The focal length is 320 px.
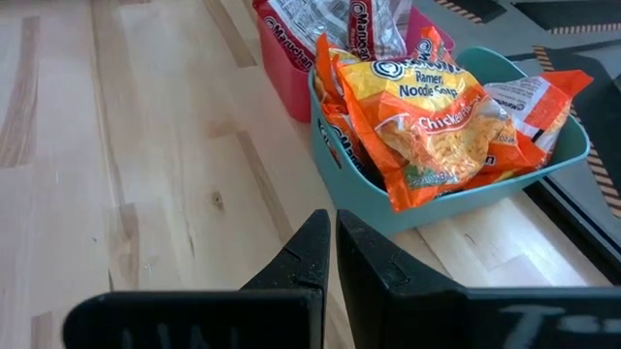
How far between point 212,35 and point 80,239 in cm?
28.4

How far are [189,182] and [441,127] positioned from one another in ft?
0.66

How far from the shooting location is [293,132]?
31.8 centimetres

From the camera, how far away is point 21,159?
0.26 m

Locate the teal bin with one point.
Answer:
[388,218]

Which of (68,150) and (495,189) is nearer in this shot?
(495,189)

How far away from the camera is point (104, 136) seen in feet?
0.93

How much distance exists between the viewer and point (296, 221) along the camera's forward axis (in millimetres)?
259

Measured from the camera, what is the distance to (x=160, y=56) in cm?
36.0

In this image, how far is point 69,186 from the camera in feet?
0.82

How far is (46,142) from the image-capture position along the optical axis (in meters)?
0.27

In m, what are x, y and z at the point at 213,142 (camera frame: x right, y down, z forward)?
(-0.088, -0.030, 0.296)

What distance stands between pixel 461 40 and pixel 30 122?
2517 millimetres

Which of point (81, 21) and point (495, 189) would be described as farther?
point (81, 21)

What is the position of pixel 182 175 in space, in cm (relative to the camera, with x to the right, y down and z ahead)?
(-10.7, 0.1, 27.0)

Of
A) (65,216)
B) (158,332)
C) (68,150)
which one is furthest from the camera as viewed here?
(68,150)

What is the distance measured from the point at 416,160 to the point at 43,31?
434 millimetres

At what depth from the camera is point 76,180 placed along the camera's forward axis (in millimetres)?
254
